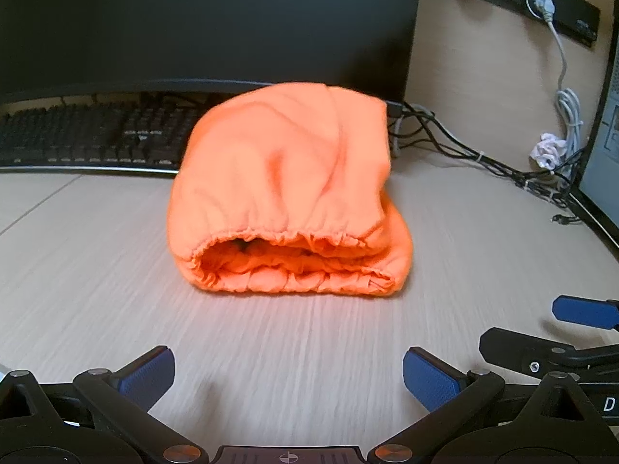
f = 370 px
If this photo were printed as a transparency, would the keyboard near (100, 137) appear on the right or left when viewed face-down?
Right.
Pulling the monitor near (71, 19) to centre it in the picture: is the trailing edge its right or left side?
Left.
Someone facing the camera is told to glance toward the keyboard near (100, 137). With 12 o'clock straight ahead, should they glance nearer 9 o'clock or 3 o'clock?
3 o'clock.
